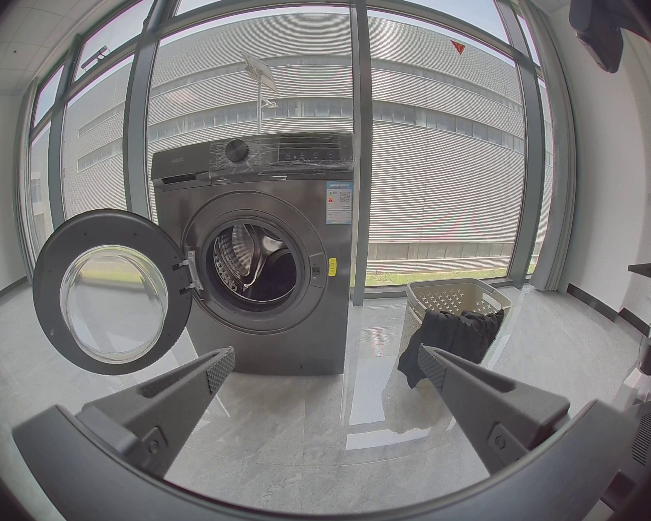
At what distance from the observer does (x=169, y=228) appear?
1.606ft

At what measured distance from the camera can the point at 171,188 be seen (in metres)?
0.45

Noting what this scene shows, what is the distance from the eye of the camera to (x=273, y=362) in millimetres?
673

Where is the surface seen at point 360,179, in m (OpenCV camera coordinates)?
(0.183, -0.417, 0.955)

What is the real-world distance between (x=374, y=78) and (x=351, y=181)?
3.131 ft

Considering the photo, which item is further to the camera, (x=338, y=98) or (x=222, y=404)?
(x=338, y=98)

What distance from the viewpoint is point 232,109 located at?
0.91 m

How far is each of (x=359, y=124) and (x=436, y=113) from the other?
0.57m

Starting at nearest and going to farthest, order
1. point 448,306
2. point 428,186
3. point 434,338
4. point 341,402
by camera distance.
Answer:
point 434,338 → point 341,402 → point 448,306 → point 428,186

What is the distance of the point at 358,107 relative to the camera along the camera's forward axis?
83.8cm

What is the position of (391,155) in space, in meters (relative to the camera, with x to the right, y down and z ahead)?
(0.392, -0.611, 1.025)

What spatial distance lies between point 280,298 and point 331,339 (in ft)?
0.74

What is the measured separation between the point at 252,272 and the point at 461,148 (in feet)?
4.80

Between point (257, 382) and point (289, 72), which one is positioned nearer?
point (257, 382)

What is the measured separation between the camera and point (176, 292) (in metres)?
0.48

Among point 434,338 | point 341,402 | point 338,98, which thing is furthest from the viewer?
point 338,98

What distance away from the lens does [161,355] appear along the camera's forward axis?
452 millimetres

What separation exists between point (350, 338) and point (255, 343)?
1.600 feet

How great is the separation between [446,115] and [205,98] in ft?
5.03

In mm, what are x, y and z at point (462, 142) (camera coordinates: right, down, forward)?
(908, -765, 1001)

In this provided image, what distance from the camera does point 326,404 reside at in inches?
23.95

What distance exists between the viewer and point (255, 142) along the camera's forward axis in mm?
425

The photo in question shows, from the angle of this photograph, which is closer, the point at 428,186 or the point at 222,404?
the point at 222,404
